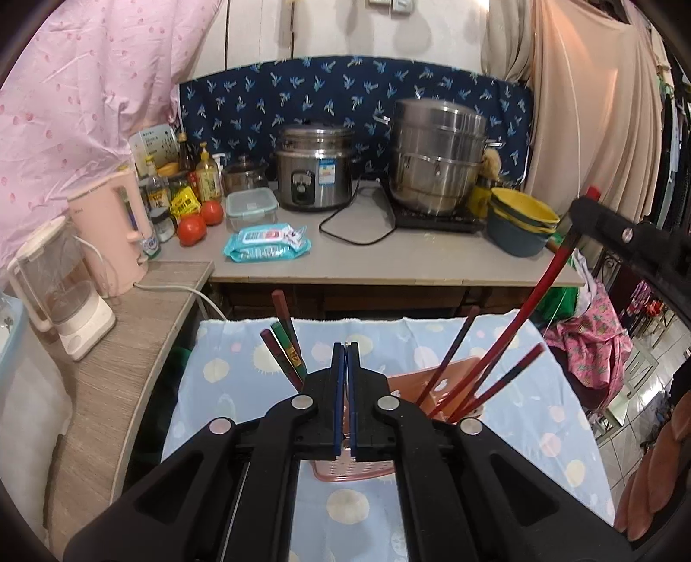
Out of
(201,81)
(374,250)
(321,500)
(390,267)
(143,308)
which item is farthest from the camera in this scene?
(201,81)

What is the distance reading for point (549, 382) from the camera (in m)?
0.37

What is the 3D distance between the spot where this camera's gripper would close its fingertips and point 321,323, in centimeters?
34.8

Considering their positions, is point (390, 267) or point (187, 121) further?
point (187, 121)

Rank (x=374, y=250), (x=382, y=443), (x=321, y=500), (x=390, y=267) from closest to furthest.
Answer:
(x=382, y=443) → (x=321, y=500) → (x=390, y=267) → (x=374, y=250)

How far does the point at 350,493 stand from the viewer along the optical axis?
244mm

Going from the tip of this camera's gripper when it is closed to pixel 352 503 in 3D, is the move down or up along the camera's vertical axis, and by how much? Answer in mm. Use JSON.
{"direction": "down", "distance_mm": 230}

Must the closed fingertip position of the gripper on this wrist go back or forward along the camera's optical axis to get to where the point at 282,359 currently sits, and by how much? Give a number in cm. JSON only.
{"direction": "forward", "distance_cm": 5.4}

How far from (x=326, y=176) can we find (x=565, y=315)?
991 mm

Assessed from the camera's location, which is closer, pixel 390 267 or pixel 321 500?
pixel 321 500

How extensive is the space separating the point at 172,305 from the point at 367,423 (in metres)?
0.48

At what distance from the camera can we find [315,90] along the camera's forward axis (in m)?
0.78

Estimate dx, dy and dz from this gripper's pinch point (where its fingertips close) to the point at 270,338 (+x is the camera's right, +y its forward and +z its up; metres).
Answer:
(-0.053, 0.047, -0.006)

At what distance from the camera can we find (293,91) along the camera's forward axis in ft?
2.56

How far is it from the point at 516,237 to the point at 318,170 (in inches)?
23.41

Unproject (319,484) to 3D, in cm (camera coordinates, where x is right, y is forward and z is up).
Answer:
(-3.3, 25.2, -24.8)

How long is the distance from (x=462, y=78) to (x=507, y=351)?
0.97 metres

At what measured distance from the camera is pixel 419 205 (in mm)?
719

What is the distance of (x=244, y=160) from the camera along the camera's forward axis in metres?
0.87

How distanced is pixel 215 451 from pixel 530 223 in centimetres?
77.4

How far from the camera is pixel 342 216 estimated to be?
2.584 ft

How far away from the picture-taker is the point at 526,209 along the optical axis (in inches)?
27.71

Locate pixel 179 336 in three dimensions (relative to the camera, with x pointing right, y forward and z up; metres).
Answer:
(-0.323, 0.436, -0.109)

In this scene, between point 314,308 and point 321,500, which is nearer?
point 321,500

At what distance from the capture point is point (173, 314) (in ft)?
1.32

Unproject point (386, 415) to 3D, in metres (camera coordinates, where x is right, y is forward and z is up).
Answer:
(0.012, 0.072, -0.041)

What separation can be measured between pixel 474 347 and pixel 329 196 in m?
0.58
